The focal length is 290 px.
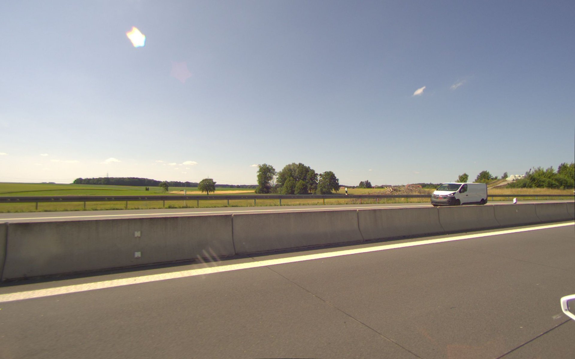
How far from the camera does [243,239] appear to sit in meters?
6.19

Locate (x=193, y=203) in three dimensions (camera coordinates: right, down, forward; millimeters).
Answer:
(-6061, 1321, 18457)

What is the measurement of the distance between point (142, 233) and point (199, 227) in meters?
1.00

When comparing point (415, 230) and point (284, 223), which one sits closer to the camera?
point (284, 223)

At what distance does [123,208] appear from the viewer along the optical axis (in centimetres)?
1593

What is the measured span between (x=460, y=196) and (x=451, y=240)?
17.9 metres

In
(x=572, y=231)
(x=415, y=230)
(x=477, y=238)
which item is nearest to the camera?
(x=477, y=238)

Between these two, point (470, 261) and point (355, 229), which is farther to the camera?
point (355, 229)

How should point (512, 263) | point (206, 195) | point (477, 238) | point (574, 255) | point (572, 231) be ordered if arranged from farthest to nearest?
point (206, 195)
point (572, 231)
point (477, 238)
point (574, 255)
point (512, 263)

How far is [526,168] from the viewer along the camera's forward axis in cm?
7056

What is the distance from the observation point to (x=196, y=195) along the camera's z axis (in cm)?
1883

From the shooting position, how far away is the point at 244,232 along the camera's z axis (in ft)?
20.5

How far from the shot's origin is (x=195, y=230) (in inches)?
226

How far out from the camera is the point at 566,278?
4838 mm

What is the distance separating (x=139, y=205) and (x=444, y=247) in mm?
16509

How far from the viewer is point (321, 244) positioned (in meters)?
7.01

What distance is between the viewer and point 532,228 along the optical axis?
1011cm

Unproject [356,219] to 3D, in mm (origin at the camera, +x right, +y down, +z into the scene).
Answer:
(1798, 964, 7918)

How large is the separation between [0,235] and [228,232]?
351 centimetres

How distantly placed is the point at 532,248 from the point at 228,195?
16.3 metres

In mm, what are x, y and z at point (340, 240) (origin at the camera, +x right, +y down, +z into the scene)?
(1283, 1416, 7390)

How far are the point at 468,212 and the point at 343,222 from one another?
586 cm

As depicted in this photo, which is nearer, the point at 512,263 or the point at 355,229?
the point at 512,263
